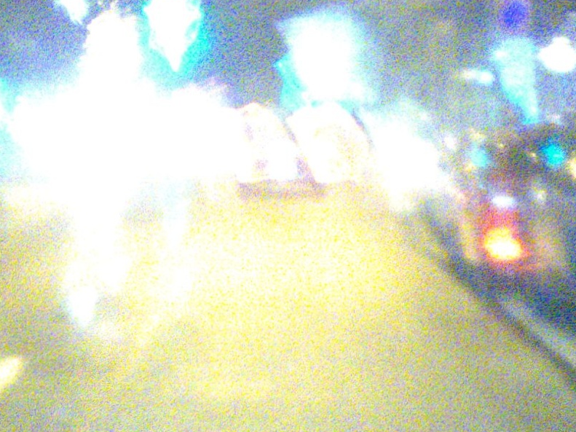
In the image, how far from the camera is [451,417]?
511 inches

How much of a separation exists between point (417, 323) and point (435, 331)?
912mm

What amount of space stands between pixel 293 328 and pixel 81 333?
6.10ft

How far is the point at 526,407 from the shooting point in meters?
13.4

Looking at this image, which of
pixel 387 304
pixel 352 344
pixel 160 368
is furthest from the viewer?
pixel 387 304

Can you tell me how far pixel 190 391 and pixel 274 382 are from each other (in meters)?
0.90

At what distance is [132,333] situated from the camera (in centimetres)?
1782

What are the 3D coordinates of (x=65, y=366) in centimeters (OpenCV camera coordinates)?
(-135, 91, 1522)

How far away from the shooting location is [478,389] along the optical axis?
14531mm

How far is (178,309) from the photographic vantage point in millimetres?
19589

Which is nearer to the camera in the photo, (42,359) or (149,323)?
(42,359)

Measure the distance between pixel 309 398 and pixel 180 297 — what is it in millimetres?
7196

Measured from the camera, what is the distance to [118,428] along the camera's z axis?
40.7 ft

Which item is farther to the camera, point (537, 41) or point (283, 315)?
point (537, 41)

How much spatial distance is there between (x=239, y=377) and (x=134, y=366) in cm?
74

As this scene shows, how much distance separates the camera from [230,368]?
15.6 meters

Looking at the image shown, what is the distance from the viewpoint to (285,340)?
17.2 m

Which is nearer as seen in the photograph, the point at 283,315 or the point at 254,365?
the point at 254,365

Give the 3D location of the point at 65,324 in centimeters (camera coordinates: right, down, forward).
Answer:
(-166, 80, 1860)

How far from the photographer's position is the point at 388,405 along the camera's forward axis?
44.4 ft

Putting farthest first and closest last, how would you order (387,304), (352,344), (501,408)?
1. (387,304)
2. (352,344)
3. (501,408)

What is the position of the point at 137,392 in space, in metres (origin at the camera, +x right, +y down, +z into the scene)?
(-0.84, 0.98, 14.06)

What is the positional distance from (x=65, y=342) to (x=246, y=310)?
10.3 ft
